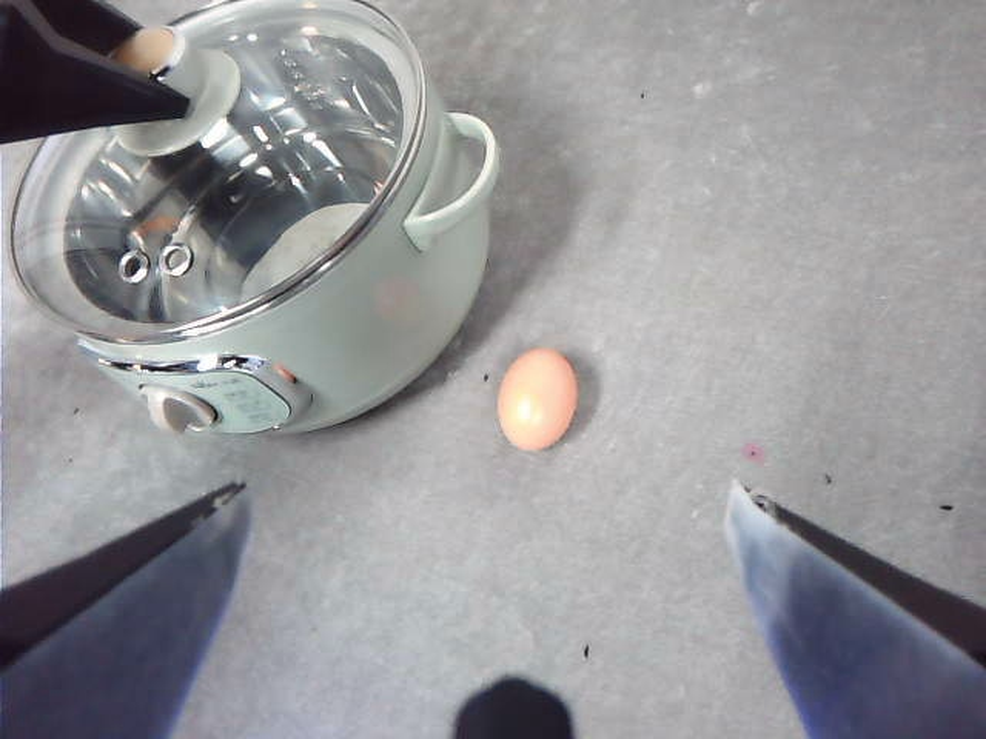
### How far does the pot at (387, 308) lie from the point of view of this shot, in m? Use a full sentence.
The pot at (387, 308) sits 0.355 metres from the camera.

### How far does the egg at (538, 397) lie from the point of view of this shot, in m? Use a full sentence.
The egg at (538, 397) sits 0.369 metres from the camera.

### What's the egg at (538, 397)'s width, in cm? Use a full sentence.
The egg at (538, 397) is roughly 4.4 centimetres across.

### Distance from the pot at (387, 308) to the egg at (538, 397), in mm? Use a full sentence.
The pot at (387, 308) lies at a distance from the egg at (538, 397) of about 92 millimetres.

